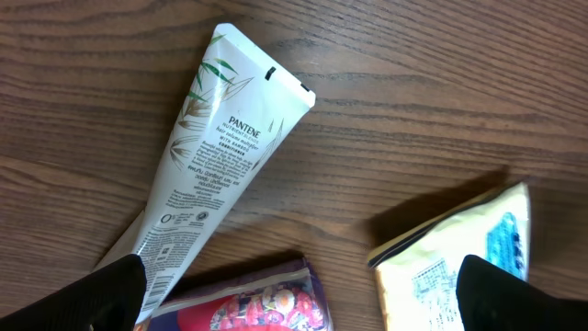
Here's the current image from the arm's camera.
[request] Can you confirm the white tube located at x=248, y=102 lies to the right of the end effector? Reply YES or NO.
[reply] NO.
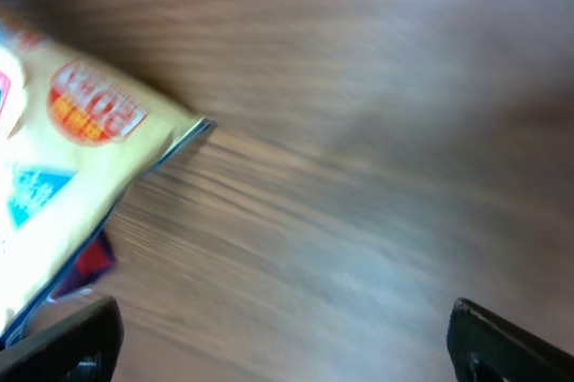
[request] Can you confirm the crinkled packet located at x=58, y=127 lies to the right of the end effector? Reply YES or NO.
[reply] NO.
